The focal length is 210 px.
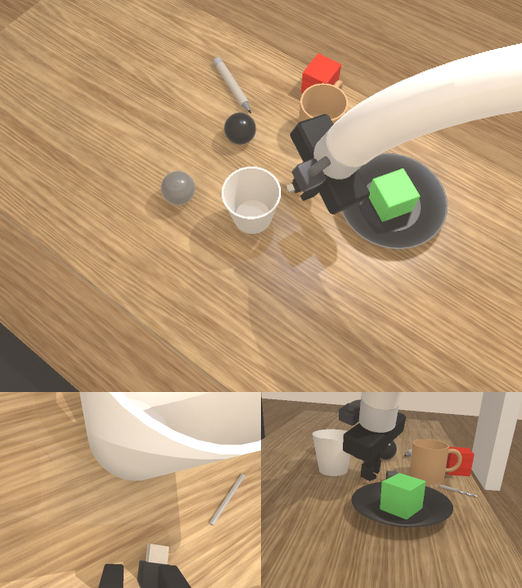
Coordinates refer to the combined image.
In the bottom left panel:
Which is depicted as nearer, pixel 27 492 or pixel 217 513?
pixel 27 492

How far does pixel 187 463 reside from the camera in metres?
0.076

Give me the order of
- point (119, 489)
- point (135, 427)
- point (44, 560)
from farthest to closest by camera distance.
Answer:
point (119, 489), point (44, 560), point (135, 427)

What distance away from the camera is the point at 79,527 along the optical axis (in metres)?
0.126

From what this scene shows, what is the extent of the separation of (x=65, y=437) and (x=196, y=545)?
11.6cm

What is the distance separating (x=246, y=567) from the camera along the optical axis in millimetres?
154

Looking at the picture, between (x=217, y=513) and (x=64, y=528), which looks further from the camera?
(x=217, y=513)

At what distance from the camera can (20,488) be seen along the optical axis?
12.2cm

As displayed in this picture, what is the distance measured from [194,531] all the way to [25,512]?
0.366ft

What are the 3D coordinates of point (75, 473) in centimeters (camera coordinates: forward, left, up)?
(13.2, 3.5, 1.0)

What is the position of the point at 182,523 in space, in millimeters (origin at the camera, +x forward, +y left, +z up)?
(146, -37, -24)

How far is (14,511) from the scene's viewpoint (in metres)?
0.118

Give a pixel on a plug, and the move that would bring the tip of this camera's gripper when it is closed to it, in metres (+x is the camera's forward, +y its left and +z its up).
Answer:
(152, 565), offset (0.009, -0.007, 0.008)

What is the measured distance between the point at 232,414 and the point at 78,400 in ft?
0.325

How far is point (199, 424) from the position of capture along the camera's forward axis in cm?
12.7

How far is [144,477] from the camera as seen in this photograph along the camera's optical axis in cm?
12.0

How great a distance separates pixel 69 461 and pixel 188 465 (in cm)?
8.2

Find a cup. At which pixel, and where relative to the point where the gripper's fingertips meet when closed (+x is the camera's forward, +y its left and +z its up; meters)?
[161, 447], offset (-0.050, -0.004, 0.066)

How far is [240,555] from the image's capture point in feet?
0.506
